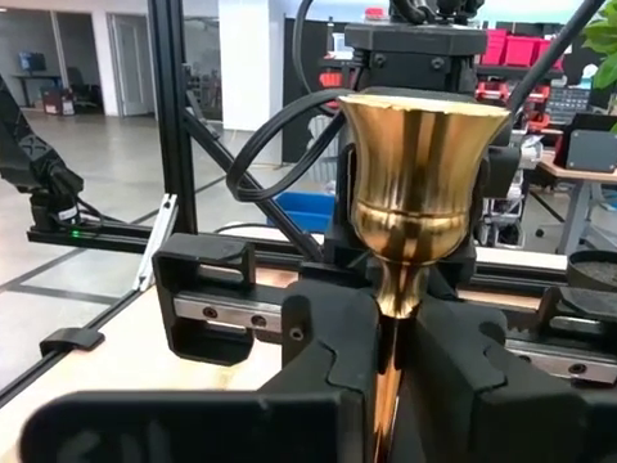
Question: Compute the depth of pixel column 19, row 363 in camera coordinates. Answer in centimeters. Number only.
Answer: 175.1

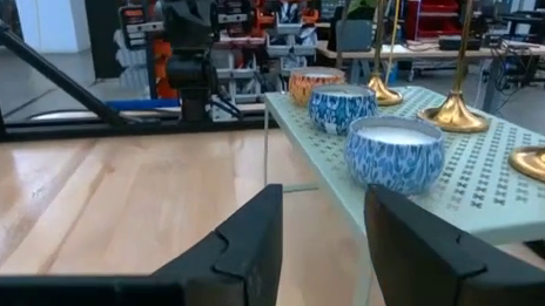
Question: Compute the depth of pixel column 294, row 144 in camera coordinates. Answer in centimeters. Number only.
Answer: 33.6

